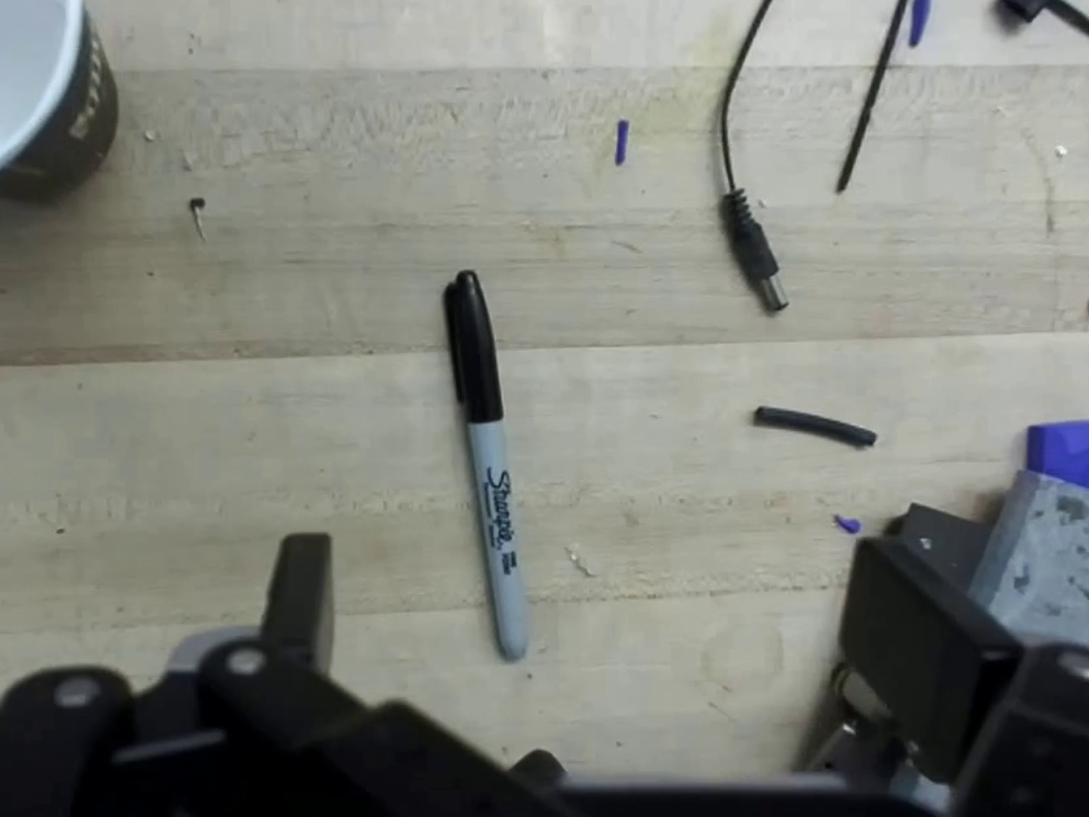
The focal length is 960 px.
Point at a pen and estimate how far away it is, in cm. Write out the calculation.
Pixel: (491, 495)
Edge pixels: (461, 271), (517, 661)
Apparent span = √((517 − 461)² + (661 − 271)²) = 394 px
True span ≈ 13.8 cm
Depth = focal length × true span ÷ apparent span = 960 × 13.8 ÷ 394 = 33.6 cm
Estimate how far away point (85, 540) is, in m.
0.33
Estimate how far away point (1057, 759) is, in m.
0.09
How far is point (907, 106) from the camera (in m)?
0.33
